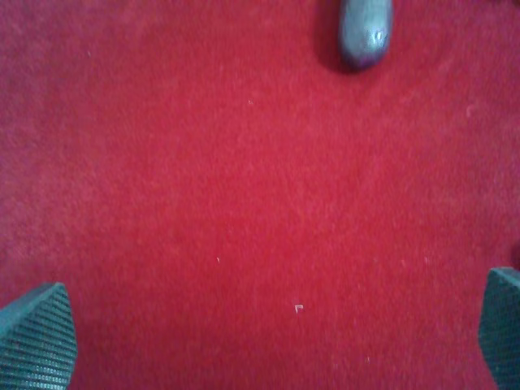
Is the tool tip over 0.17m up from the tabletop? yep
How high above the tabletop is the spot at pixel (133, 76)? 0.000m
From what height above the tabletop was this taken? 0.348m
